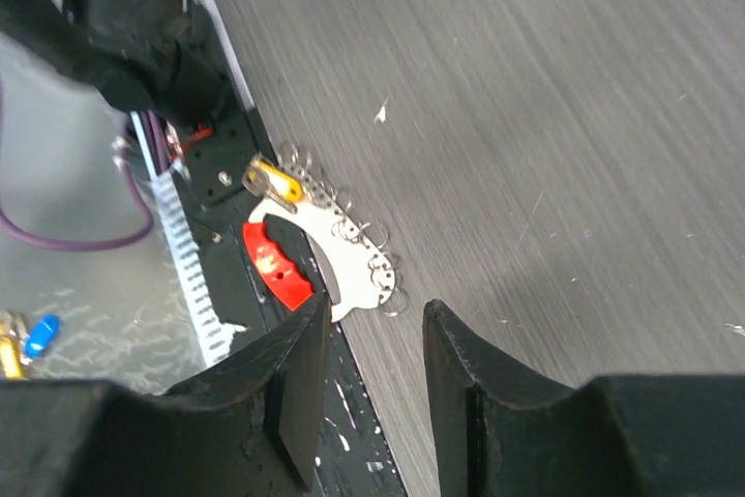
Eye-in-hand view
The side offset from the fingertips to the blue-tagged key located at (42, 333) works out to 33.3cm to the left.
Seen from the wrist camera, the yellow-tagged key located at (287, 185) is offset from the fingertips by 7.8cm to the left.
Along where the gripper points, the separation between its tips and the yellow-tagged key located at (287, 185) is 20.6cm.
Only counting the approach direction, the blue-tagged key located at (42, 333) is forward of the fingertip plane by 13.9cm.
